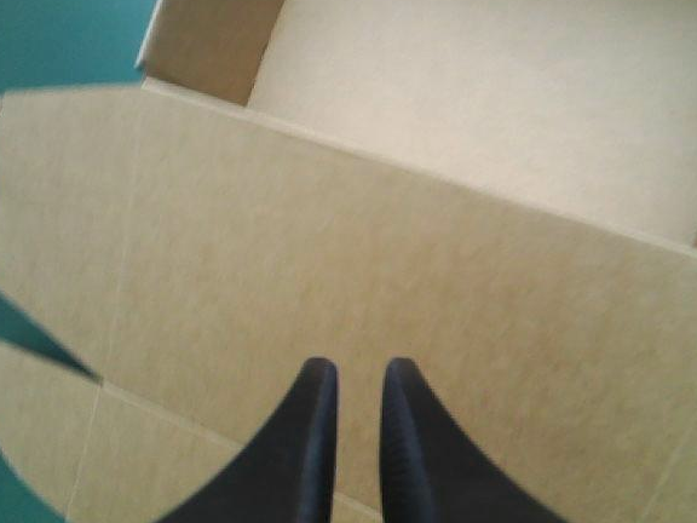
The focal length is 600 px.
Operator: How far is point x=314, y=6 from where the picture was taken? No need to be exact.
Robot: 15 inches
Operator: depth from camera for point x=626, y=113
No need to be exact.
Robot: 13 inches
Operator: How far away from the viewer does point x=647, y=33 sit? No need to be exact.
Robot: 13 inches
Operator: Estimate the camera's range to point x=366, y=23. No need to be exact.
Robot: 15 inches
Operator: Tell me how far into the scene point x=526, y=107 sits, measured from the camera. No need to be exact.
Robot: 13 inches
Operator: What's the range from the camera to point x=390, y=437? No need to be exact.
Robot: 4 inches
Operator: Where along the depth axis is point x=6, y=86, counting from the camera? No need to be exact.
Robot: 17 inches
